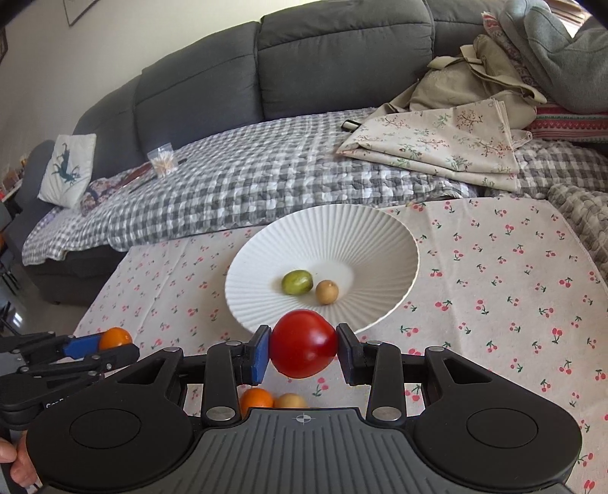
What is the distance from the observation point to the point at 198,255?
44.6cm

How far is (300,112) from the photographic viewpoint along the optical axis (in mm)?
792

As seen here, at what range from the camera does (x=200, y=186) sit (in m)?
0.508

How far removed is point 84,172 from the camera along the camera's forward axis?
0.985 m

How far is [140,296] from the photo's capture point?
16.07 inches

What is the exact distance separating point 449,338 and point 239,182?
1.342ft

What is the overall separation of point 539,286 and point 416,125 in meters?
0.401

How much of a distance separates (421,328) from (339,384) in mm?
96

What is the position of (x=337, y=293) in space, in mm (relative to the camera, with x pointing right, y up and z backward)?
(34, -31, -291)

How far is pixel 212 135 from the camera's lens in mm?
887

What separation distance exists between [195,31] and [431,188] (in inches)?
47.65

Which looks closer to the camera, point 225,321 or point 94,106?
point 225,321

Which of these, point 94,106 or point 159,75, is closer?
point 159,75

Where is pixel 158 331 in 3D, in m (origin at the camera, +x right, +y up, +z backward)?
(-0.199, -0.093, -0.341)

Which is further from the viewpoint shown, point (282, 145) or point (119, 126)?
point (119, 126)

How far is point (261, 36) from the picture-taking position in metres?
0.756

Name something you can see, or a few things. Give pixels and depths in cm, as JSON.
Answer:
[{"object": "checked blanket", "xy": [236, 182], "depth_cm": 48.1}, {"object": "white ribbed bowl", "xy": [384, 243], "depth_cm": 31.6}, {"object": "brown fruit", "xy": [327, 292], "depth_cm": 28.8}, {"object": "green fruit", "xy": [296, 281], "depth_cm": 30.7}, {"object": "red tomato", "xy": [303, 342], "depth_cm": 12.1}]

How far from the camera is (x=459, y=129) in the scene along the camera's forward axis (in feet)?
1.418
